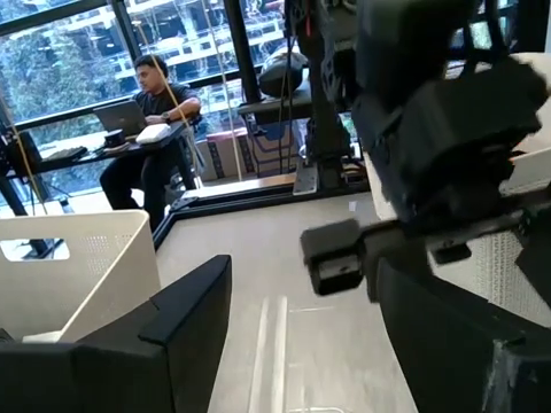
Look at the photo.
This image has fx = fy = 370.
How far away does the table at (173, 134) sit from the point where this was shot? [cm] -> 243.4 cm
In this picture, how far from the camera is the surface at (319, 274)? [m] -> 0.211 m
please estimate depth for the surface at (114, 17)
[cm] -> 326.8 cm
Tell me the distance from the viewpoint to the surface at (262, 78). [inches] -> 46.3 in
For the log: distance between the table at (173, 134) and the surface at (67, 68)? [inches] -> 69.1 in
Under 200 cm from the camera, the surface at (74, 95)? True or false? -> false
